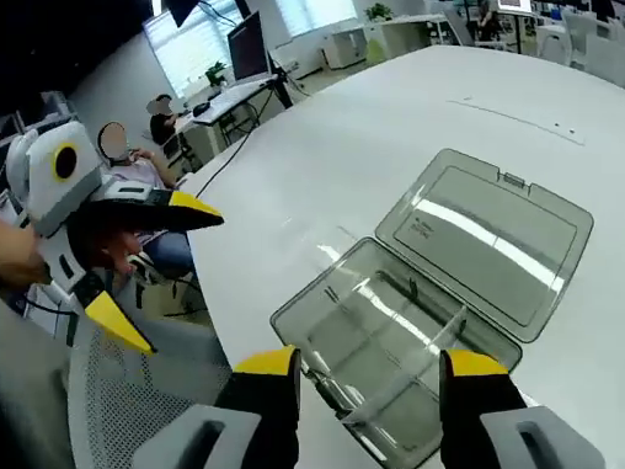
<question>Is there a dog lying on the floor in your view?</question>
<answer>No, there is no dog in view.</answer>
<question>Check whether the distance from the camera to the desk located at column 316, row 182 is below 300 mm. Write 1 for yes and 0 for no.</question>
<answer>0</answer>
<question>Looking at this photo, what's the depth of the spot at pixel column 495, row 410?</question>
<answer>About 52 mm.</answer>
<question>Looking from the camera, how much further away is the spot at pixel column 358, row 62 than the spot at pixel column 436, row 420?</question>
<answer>About 3618 mm.</answer>
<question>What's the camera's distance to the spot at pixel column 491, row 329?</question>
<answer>About 135 mm.</answer>
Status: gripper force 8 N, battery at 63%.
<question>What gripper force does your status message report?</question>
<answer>The status message reports a gripper force of 8 N.</answer>
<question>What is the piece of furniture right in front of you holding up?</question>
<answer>The white table has an open, see-through plastic box on it.</answer>
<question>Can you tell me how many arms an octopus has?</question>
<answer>An octopus has eight arms.</answer>
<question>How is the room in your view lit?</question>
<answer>Brightly, with daylight from windows.</answer>
